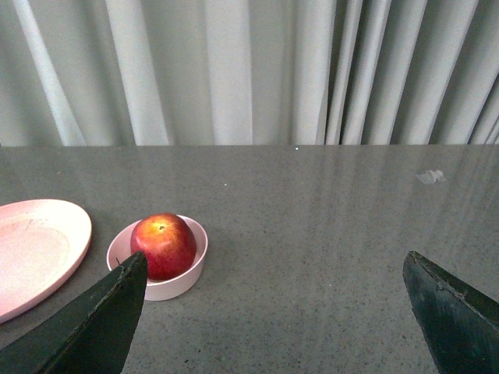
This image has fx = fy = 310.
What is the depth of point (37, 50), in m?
0.60
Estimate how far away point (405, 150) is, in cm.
70.7
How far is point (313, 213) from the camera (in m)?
0.51
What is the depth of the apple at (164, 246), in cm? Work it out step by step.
True span ≈ 7.9 cm
Edges: (145, 218), (182, 273)
Apparent span = √((182 - 145)² + (273 - 218)²) = 66 px
Depth = focal length × true span / apparent span = 310 × 7.9 / 66 = 37.1 cm
